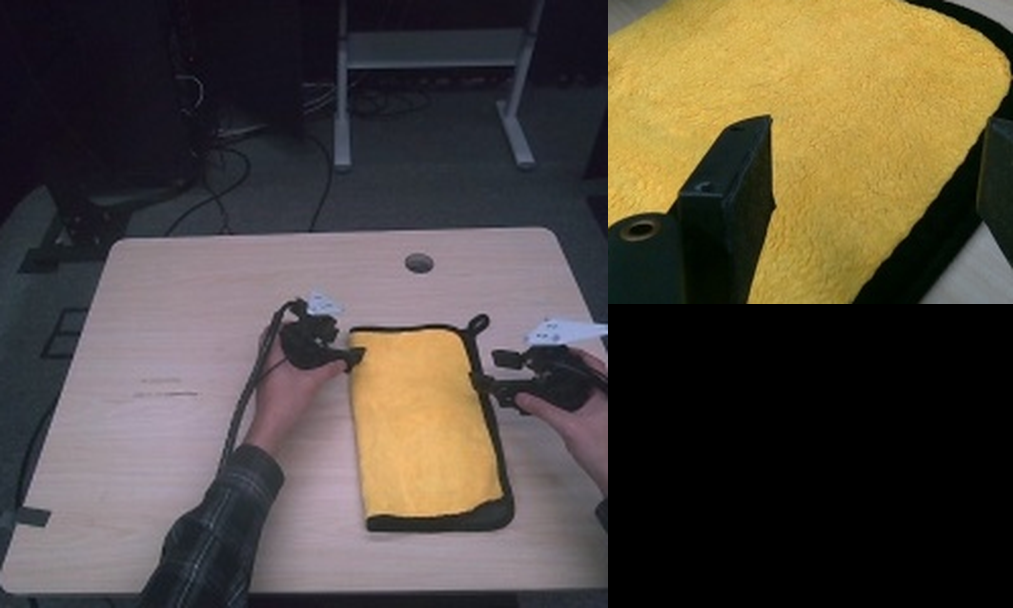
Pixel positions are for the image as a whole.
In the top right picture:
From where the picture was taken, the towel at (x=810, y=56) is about 205 millimetres away.
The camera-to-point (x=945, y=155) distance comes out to 167 millimetres.
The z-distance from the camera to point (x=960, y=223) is 155 millimetres.
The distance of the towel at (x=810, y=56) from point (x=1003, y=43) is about 87 millimetres.
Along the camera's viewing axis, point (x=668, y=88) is 206 millimetres out.
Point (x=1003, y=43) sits 189 millimetres from the camera.
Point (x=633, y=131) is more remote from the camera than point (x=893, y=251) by 42 millimetres.
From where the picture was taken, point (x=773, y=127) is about 186 millimetres away.
